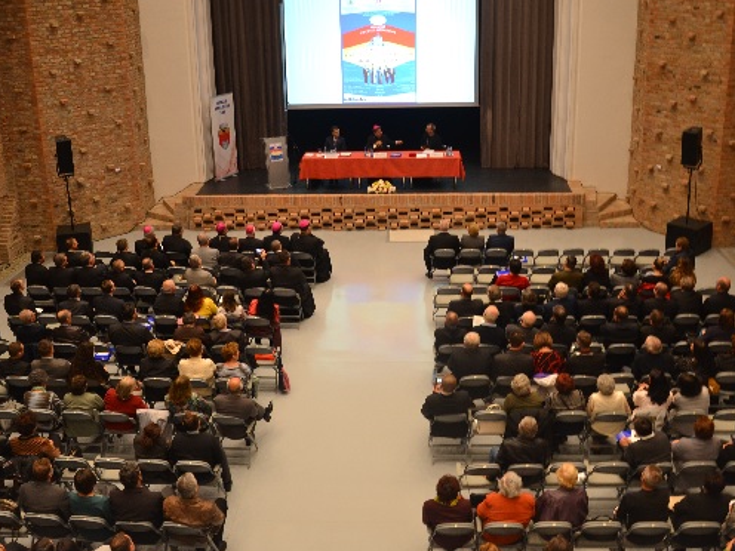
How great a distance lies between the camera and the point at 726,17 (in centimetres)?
1645

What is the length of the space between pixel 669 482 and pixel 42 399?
6388 millimetres

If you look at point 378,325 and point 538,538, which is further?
point 378,325

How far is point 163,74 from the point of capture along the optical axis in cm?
1987

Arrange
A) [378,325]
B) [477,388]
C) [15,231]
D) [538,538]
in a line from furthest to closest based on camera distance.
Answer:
[15,231]
[378,325]
[477,388]
[538,538]

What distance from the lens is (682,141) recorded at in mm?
16769

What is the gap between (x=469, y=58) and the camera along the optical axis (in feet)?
67.9

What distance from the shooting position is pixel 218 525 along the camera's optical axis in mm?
8587

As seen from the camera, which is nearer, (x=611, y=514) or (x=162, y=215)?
(x=611, y=514)

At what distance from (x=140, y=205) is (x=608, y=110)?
31.4 feet

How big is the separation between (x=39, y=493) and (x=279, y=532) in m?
2.23

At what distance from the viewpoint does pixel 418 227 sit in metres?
19.2

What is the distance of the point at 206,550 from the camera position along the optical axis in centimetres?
896

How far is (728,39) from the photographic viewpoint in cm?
1650

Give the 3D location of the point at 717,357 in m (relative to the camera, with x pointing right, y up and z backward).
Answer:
(3.97, -0.93, -11.14)

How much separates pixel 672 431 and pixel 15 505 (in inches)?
248

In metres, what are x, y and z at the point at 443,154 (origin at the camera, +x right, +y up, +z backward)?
(1.53, 2.41, -19.68)

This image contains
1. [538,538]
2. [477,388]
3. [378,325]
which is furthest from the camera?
[378,325]

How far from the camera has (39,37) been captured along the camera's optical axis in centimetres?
1721

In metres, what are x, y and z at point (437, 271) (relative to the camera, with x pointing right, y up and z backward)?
(1.17, 0.06, -16.42)

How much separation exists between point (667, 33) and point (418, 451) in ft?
34.6

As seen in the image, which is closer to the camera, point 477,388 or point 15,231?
point 477,388

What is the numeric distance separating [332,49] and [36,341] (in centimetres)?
1083
